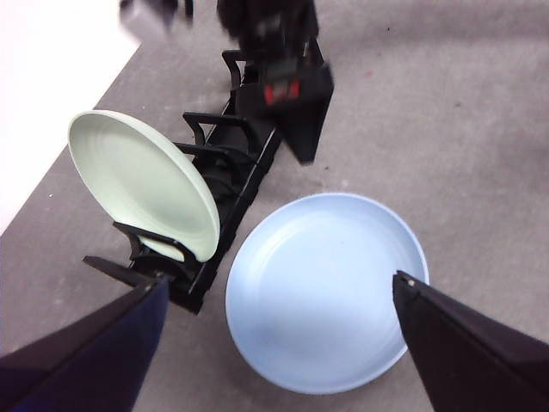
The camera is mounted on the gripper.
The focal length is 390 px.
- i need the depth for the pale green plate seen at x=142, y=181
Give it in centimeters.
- 44 cm.
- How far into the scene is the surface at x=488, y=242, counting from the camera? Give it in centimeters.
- 36 cm.
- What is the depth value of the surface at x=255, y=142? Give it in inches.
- 19 in.
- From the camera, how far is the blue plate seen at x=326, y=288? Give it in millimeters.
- 389 mm.
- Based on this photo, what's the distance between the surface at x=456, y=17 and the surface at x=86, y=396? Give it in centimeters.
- 59 cm.
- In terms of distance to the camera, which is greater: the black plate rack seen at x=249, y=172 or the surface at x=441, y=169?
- The black plate rack seen at x=249, y=172.
